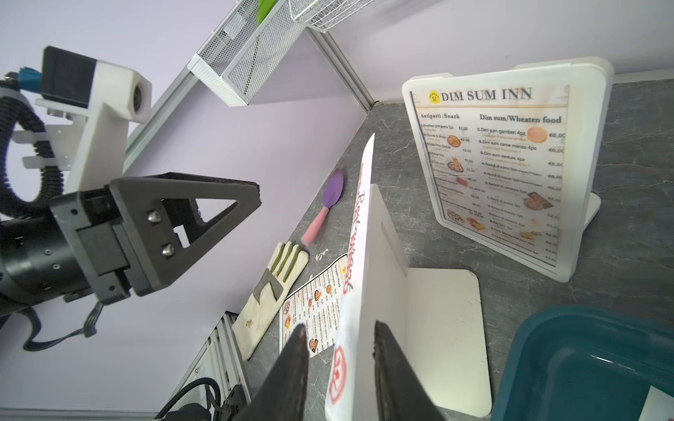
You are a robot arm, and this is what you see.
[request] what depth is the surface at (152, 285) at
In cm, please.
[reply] 13.5 cm
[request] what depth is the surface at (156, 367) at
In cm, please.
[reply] 59.5 cm
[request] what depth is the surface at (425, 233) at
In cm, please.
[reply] 39.1 cm
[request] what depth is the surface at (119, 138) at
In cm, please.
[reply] 17.1 cm
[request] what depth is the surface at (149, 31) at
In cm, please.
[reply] 45.5 cm
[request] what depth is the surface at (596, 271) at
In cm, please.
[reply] 24.6 cm
